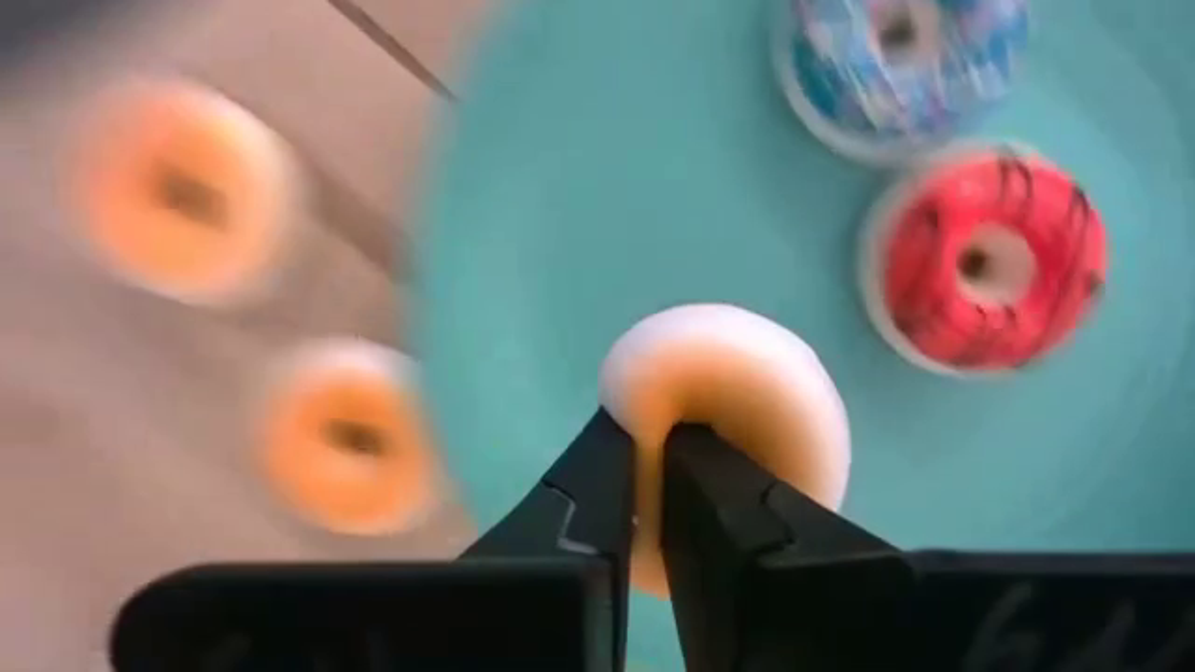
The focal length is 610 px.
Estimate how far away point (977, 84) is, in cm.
12.8
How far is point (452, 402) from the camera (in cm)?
16.1
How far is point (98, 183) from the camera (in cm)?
15.8
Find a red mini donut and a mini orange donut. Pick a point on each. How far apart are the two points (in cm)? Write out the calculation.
Red mini donut: at (984, 241), depth ≈ 13.6 cm
Mini orange donut: at (346, 456), depth ≈ 16.5 cm
Difference across the image ≈ 16.5 cm
Depth difference = 16.5 - 13.6 = 2.9 cm
Total distance = √(difference across the image² + depth difference²) = √(16.5² + 2.9²) = 16.8 cm
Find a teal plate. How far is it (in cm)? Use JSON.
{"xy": [641, 193], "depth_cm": 15.1}
